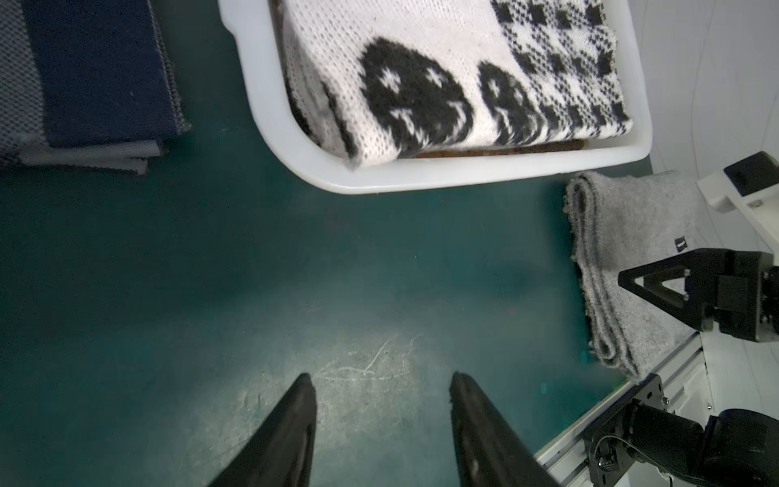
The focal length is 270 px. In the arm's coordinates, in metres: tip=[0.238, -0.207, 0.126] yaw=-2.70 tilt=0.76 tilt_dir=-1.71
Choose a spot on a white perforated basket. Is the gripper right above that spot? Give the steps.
White perforated basket: at (422, 177)
Where the gripper would land: (312, 335)
Error right in the image: about 0.028 m
Error up in the image: about 0.083 m
Image right, in the arm's axes = (cos(yaw), sin(yaw)) = (cos(-2.70), sin(-2.70)) = (-0.904, -0.427)
Image up, in the arm's axes = (-sin(yaw), cos(yaw)) = (0.427, -0.904)
Move = error right * image right + error up * image up = 0.028 * (-0.904, -0.427) + 0.083 * (0.427, -0.904) = (0.010, -0.087) m
Goal = tip + move = (0.238, -0.207) + (0.010, -0.087) = (0.248, -0.294) m
Length of the move = sqrt(0.010^2 + (-0.087)^2) = 0.088 m
Lined up (within 0.02 m)? 0.088 >= 0.02, so no
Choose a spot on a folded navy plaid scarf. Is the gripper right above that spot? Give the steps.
Folded navy plaid scarf: at (97, 71)
Where the gripper would land: (312, 335)
Error right in the image: about -0.122 m
Error up in the image: about 0.140 m
Image right, in the arm's axes = (cos(yaw), sin(yaw)) = (cos(-2.70), sin(-2.70)) = (-0.904, -0.427)
Image up, in the arm's axes = (-sin(yaw), cos(yaw)) = (0.427, -0.904)
Move = error right * image right + error up * image up = -0.122 * (-0.904, -0.427) + 0.140 * (0.427, -0.904) = (0.170, -0.074) m
Goal = tip + move = (0.238, -0.207) + (0.170, -0.074) = (0.408, -0.281) m
Length of the move = sqrt(0.170^2 + (-0.074)^2) = 0.185 m
Lined up (within 0.02 m)? 0.185 >= 0.02, so no
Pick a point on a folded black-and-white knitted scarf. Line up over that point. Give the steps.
Folded black-and-white knitted scarf: at (443, 80)
Where the gripper would land: (312, 335)
Error right in the image: about 0.048 m
Error up in the image: about 0.141 m
Image right, in the arm's axes = (cos(yaw), sin(yaw)) = (cos(-2.70), sin(-2.70)) = (-0.904, -0.427)
Image up, in the arm's axes = (-sin(yaw), cos(yaw)) = (0.427, -0.904)
Move = error right * image right + error up * image up = 0.048 * (-0.904, -0.427) + 0.141 * (0.427, -0.904) = (0.017, -0.148) m
Goal = tip + move = (0.238, -0.207) + (0.017, -0.148) = (0.255, -0.355) m
Length of the move = sqrt(0.017^2 + (-0.148)^2) = 0.149 m
Lined up before the move (within 0.02 m)? 0.149 >= 0.02, so no
